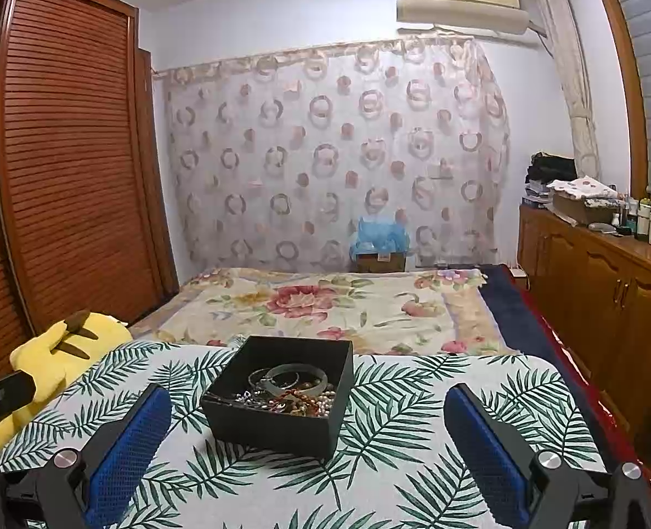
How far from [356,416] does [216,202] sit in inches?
85.85

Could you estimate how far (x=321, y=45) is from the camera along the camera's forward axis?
6.174 feet

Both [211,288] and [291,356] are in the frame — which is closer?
[291,356]

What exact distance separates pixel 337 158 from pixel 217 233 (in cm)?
99.0

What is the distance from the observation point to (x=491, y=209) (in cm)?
201.9

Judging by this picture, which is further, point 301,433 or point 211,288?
point 211,288

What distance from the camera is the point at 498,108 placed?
183.2cm

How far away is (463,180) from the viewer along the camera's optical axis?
6.586 ft

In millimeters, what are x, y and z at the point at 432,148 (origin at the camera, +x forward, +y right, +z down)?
(1996, 686, -744)

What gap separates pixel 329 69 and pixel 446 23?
2.889 feet

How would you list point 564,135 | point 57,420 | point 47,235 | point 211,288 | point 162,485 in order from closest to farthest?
point 162,485 → point 57,420 → point 47,235 → point 211,288 → point 564,135

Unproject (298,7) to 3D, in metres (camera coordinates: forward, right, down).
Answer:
(1.820, -0.152, -1.776)

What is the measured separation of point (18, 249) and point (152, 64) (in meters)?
2.07

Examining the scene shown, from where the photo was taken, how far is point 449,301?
1.22 m

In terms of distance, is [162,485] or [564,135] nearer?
[162,485]

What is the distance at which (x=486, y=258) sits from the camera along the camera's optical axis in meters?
2.11

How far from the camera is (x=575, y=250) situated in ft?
4.43

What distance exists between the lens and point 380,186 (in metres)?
2.14

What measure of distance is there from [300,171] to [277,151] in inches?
8.11

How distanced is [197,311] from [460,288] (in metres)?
1.04

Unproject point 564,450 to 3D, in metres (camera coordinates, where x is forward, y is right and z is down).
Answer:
(0.231, 0.239, 0.173)

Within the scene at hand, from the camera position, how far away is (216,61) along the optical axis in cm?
196.9

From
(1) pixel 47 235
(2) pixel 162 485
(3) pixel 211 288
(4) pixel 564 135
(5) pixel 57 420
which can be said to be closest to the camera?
(2) pixel 162 485
